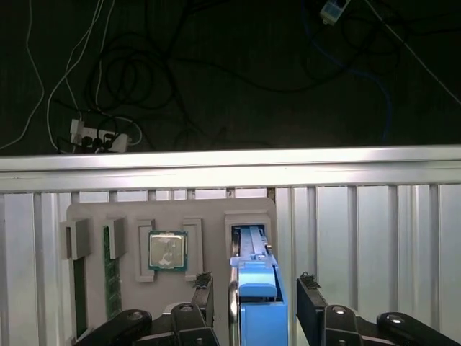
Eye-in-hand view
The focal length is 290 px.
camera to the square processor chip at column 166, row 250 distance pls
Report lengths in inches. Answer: The square processor chip at column 166, row 250 sits about 10 inches away.
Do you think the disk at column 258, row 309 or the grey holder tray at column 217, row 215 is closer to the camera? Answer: The disk sits closer.
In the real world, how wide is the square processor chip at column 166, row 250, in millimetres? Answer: 36 millimetres
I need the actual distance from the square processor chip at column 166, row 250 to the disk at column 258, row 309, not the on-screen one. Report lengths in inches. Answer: Straight line: 6 inches.
